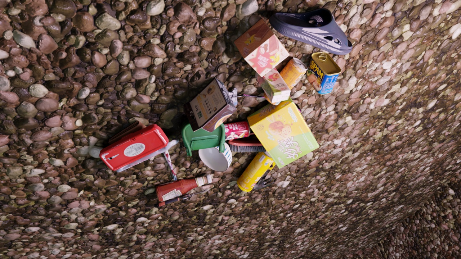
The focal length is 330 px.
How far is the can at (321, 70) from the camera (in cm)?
98.5
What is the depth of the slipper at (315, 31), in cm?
84.5
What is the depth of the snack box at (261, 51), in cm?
85.1
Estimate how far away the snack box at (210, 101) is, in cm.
91.7
